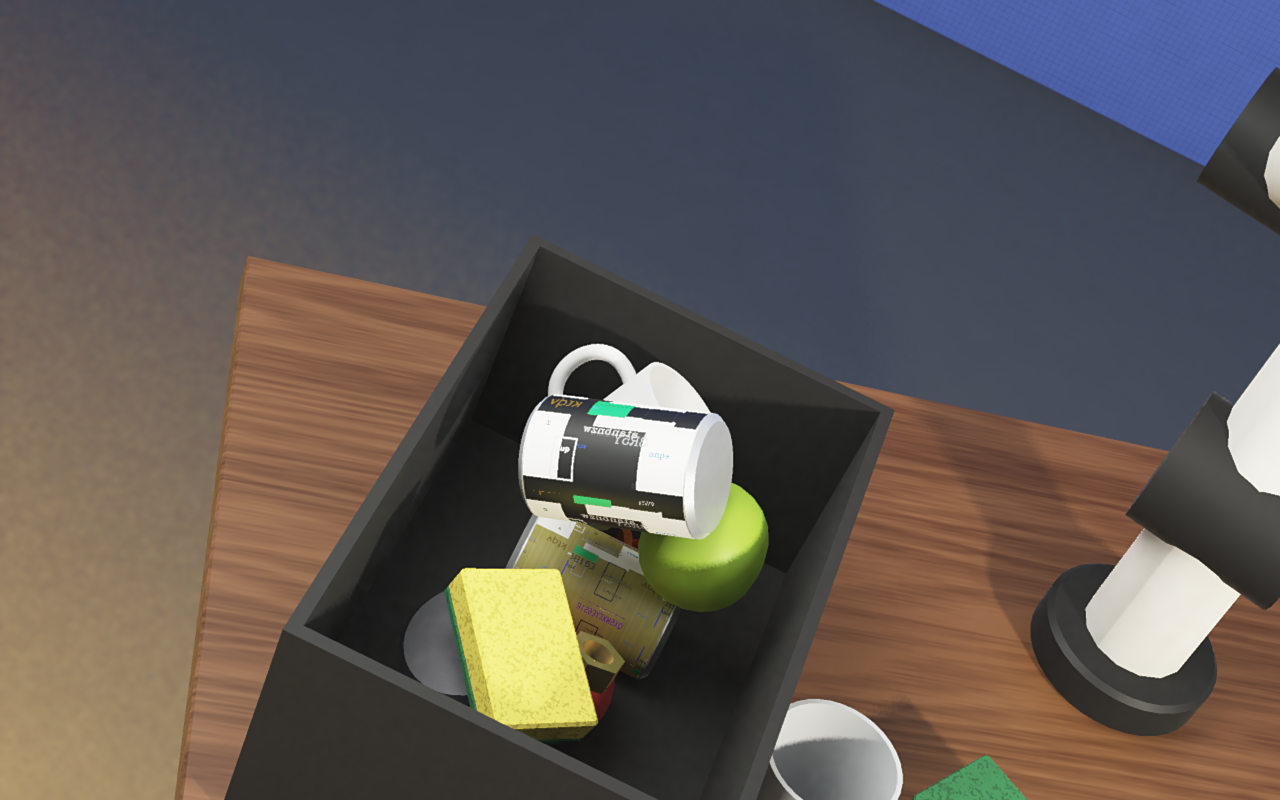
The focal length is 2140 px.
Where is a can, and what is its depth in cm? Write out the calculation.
Pixel: (626, 466)
Edges: (520, 450), (730, 479)
Size in the image = √((730 − 520)² + (479 − 450)²) = 212 px
Actual size ≈ 12.5 cm
Distance = focal length × actual size / size in the image = 2140 × 12.5 / 212 = 126.2 cm
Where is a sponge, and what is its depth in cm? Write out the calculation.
Pixel: (521, 652)
Edges: (462, 670), (577, 641)
Size in the image = √((577 − 462)² + (670 − 641)²) = 119 px
Actual size ≈ 6.9 cm
Distance = focal length × actual size / size in the image = 2140 × 6.9 / 119 = 124.1 cm
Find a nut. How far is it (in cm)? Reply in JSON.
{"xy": [599, 661], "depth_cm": 128.1}
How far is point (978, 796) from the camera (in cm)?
135.5
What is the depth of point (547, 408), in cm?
126.0
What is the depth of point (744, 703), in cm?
133.8
